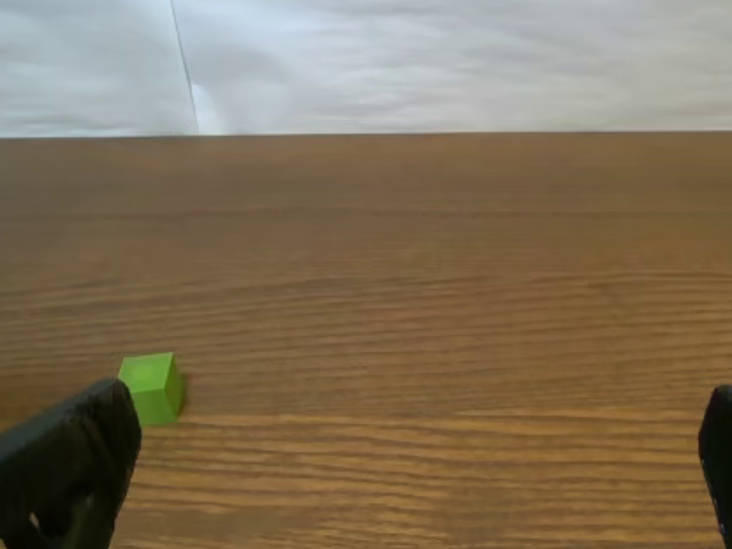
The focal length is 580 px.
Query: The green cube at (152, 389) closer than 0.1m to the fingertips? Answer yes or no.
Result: no
